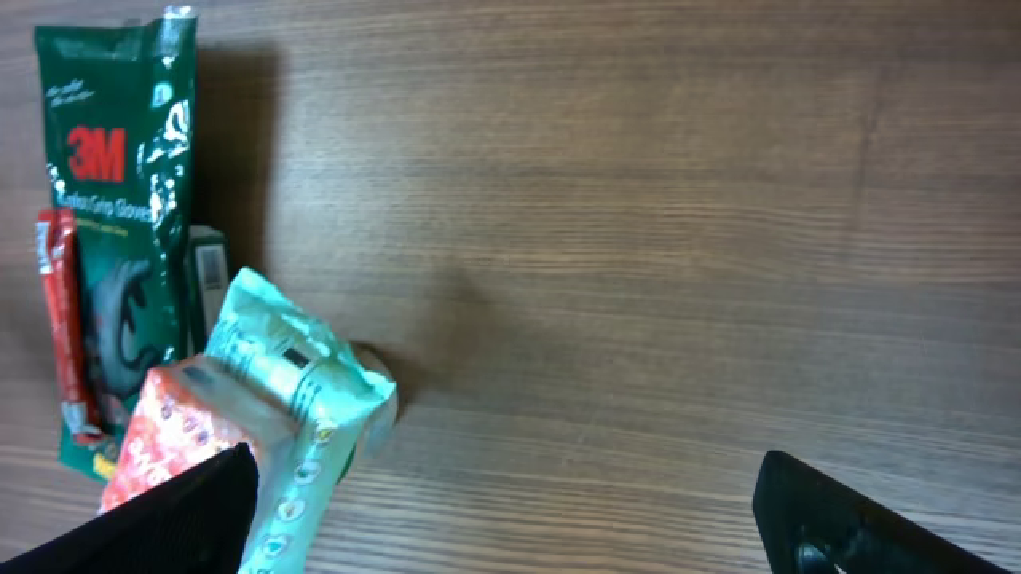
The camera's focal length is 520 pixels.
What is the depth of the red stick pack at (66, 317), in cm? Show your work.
Physical size ≈ 15.1 cm
Edges: (52, 211), (84, 445)
Size in the image = √((84 − 52)² + (445 − 211)²) = 236 px
Depth = focal length × physical size / size in the image = 520 × 15.1 / 236 = 33.3 cm
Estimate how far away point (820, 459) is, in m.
0.269
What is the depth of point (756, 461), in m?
0.275
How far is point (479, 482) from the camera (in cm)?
30.6
